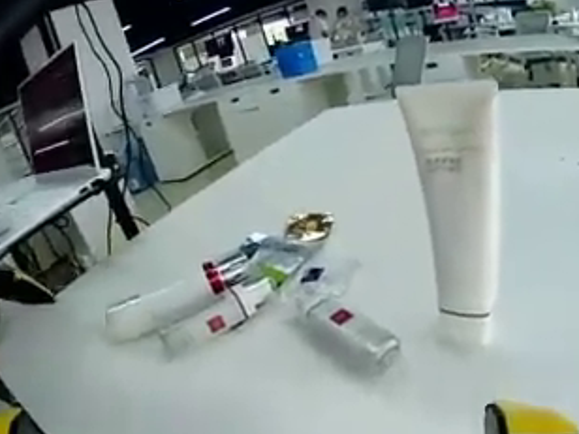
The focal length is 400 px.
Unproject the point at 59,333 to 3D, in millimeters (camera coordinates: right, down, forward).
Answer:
(-300, 151, 439)

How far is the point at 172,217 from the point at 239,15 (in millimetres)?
5486

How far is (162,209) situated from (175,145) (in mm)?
817

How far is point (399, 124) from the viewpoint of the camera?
0.881 metres

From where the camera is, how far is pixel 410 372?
261mm

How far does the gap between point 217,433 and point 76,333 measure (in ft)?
0.912

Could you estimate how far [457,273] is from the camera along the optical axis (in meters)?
0.245

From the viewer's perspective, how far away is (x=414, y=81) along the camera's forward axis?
1.960 metres

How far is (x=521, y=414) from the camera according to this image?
3.36 inches

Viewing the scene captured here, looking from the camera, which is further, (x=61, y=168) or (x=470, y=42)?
(x=470, y=42)

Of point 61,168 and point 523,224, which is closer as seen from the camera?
point 523,224

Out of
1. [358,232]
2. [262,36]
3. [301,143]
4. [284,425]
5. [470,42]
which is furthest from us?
[262,36]

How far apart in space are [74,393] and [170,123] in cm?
367.0

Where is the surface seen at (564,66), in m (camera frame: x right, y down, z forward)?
(2.685, -1.481, 2.944)

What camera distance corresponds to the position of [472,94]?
0.658 feet

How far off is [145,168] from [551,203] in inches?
160.11

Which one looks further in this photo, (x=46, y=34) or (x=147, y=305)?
(x=46, y=34)

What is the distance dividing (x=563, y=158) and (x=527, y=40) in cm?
259.3

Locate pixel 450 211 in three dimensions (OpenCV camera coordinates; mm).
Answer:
(100, -4, 231)

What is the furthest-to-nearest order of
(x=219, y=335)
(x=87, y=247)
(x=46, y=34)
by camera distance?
(x=87, y=247)
(x=46, y=34)
(x=219, y=335)

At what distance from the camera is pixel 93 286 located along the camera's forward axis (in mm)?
544

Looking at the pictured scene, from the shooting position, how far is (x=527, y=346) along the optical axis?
0.795 feet

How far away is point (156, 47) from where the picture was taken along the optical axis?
5.319 meters
